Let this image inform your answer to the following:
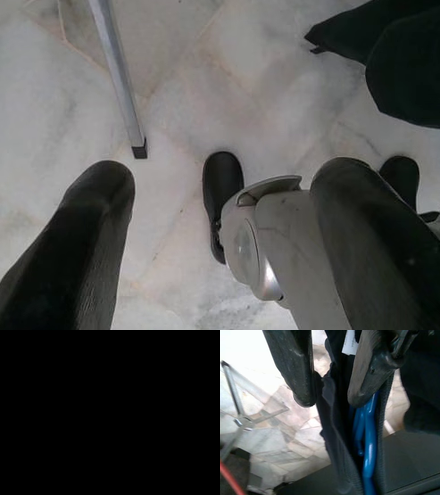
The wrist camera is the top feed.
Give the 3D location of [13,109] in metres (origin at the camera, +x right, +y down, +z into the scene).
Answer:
(-0.353, -0.095, 0.586)

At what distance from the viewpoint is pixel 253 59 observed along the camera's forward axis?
61.6 centimetres

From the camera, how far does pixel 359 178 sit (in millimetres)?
90

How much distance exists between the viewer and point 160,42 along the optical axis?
1.965 ft

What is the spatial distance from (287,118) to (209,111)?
0.443 ft

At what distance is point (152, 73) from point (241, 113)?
165mm

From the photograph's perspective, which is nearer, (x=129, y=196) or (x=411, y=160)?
(x=129, y=196)

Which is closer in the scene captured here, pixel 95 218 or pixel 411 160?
pixel 95 218

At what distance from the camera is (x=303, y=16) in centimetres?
61.6

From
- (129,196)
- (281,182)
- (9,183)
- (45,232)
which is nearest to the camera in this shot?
(45,232)

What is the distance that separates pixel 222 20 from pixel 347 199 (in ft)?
1.894

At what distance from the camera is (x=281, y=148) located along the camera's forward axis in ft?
2.081

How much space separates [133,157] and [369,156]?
1.355 feet

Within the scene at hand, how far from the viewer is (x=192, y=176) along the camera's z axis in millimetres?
623

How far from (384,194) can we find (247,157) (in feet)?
1.803

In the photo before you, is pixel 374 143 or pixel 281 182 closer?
pixel 281 182

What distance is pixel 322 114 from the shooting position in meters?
0.634

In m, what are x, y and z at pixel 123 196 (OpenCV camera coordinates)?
(-0.024, 0.008, 0.089)

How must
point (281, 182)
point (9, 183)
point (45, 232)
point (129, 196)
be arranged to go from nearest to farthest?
point (45, 232) < point (129, 196) < point (281, 182) < point (9, 183)

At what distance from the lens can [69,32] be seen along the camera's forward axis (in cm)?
58.1

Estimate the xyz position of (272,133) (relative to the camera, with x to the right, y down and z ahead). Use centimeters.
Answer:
(9.1, -5.3, 63.1)

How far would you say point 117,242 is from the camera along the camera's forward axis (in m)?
0.083

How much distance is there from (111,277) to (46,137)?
1.943 ft
